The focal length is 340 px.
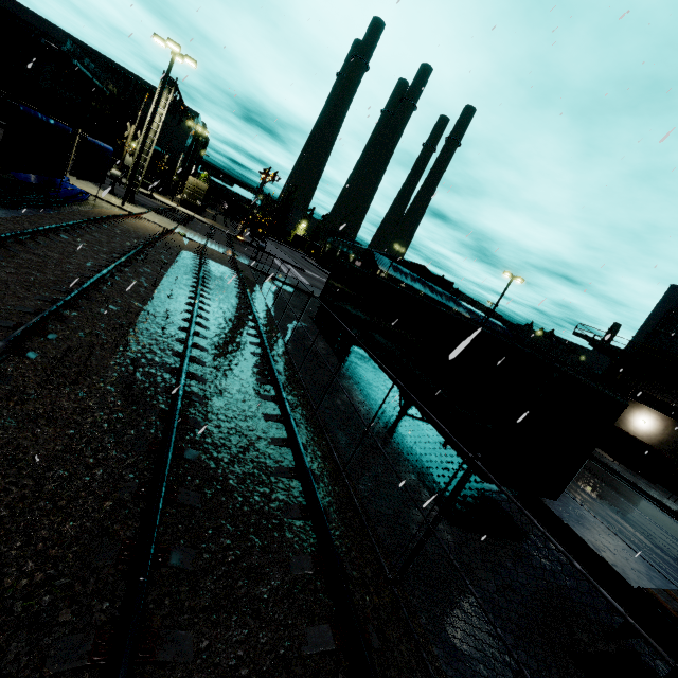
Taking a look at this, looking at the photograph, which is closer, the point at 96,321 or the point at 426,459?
the point at 96,321

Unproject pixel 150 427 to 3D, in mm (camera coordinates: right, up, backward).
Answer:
(-2704, -1272, -4875)

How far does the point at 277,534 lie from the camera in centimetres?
424

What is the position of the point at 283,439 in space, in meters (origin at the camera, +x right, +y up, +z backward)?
(-1.00, -1.80, -6.11)

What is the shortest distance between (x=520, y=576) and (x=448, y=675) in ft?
14.0

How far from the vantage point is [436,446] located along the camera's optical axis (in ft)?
36.1

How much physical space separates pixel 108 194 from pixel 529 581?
30.5 m

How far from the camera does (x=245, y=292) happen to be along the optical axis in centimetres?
1556

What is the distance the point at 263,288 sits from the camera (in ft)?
65.9

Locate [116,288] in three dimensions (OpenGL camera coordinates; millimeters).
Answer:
(-5869, 1324, -8922)

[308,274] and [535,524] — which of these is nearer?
[535,524]

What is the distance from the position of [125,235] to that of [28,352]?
12.0 meters

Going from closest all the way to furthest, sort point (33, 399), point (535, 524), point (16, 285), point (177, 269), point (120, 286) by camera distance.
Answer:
point (535, 524) < point (33, 399) < point (16, 285) < point (120, 286) < point (177, 269)

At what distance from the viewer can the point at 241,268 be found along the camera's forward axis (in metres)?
21.8

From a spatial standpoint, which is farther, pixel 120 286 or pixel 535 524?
pixel 120 286

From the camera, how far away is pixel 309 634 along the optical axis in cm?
333

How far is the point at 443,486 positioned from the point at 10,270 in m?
11.0

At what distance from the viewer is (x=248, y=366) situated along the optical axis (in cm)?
851

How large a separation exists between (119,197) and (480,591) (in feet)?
101

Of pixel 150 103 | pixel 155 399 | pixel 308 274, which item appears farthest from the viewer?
pixel 150 103

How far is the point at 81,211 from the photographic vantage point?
15531 mm

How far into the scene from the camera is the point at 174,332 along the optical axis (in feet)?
26.9

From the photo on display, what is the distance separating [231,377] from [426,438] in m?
6.91
